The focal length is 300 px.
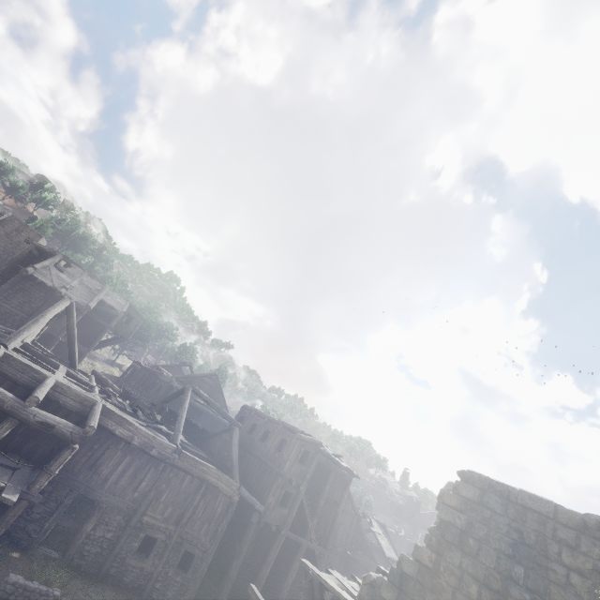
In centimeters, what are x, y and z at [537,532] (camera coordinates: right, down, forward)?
(591, 579, 746)

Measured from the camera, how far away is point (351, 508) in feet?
87.9

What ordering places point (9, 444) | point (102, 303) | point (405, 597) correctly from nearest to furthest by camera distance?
point (405, 597) < point (9, 444) < point (102, 303)

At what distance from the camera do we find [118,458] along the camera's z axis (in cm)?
1451

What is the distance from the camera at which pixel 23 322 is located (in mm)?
22703

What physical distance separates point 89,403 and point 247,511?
1171cm

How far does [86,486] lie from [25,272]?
17.6m

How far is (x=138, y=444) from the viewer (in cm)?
1498

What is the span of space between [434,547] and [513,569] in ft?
6.07

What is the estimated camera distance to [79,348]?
26797 millimetres

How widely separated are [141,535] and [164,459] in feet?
11.1

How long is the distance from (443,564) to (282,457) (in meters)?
14.4

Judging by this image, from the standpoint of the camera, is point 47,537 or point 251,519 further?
point 251,519

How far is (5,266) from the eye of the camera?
1024 inches

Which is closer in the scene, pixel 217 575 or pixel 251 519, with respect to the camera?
pixel 251 519

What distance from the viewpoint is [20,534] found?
40.0 feet

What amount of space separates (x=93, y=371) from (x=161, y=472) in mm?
11017

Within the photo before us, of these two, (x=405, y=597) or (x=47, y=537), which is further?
(x=47, y=537)

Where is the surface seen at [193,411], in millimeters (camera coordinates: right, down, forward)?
(-12203, 12741, 34406)

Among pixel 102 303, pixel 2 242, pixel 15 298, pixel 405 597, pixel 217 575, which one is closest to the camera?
pixel 405 597

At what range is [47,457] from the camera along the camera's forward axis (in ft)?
42.4

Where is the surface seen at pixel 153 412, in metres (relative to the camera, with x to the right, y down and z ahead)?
(-9.14, 6.98, 18.69)

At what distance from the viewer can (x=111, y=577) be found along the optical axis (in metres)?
13.7
